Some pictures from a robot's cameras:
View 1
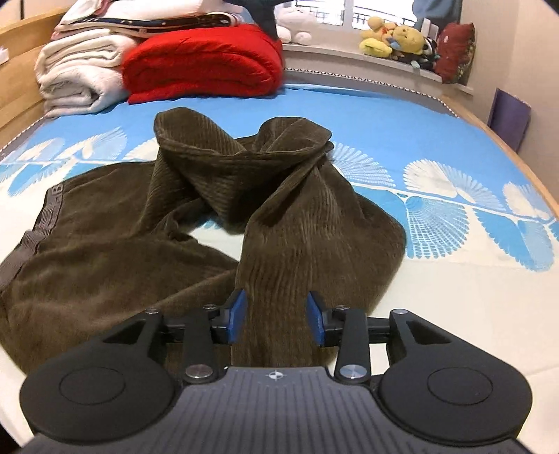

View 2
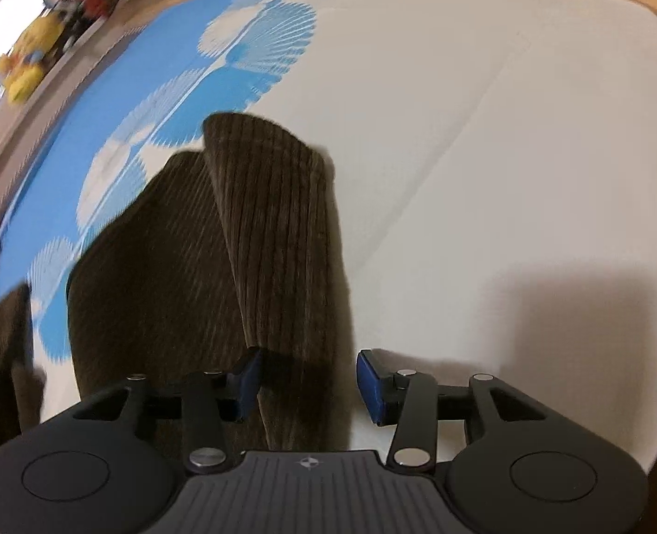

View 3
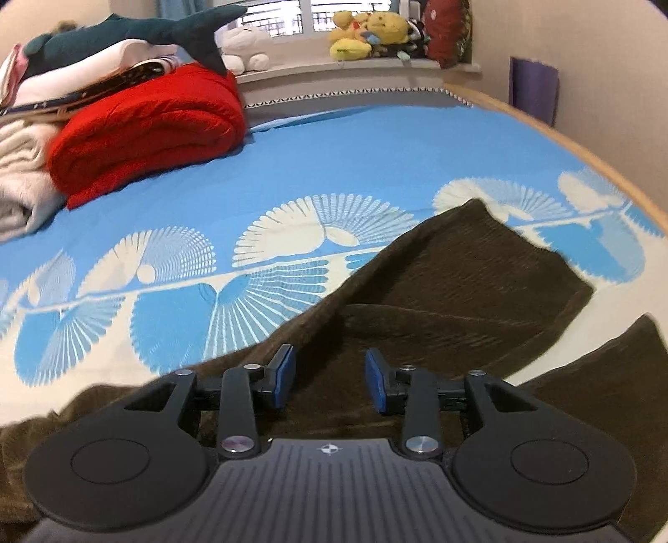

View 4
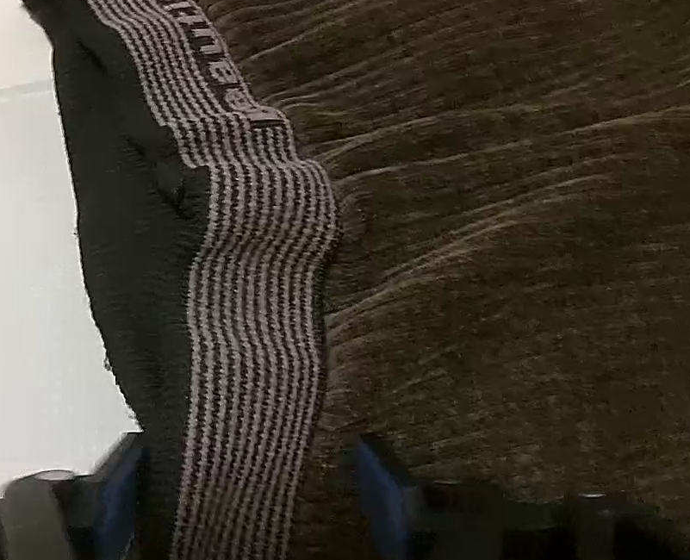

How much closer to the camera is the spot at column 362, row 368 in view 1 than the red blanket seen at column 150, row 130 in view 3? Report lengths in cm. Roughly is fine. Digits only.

53

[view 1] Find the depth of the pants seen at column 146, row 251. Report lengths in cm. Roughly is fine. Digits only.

30

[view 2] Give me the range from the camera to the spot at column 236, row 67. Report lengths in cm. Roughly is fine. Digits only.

34

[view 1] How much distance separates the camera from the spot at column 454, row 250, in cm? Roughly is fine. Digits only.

33

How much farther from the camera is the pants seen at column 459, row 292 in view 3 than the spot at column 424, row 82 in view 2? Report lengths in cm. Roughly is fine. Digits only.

12

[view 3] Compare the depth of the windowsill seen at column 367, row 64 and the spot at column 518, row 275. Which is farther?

windowsill seen at column 367, row 64

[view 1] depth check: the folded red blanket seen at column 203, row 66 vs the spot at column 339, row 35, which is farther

spot at column 339, row 35

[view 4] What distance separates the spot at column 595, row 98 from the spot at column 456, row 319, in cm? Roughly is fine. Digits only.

9

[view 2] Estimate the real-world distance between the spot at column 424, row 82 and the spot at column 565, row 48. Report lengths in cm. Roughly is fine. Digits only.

12

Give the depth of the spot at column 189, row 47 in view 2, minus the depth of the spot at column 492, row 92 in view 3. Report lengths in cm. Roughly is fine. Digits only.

-61

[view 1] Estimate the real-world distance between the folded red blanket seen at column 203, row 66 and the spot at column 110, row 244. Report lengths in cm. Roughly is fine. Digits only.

66

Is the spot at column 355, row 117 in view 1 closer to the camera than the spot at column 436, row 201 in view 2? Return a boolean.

false

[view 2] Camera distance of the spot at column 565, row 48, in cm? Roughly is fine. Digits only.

17

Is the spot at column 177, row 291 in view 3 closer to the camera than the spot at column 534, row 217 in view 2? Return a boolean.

false

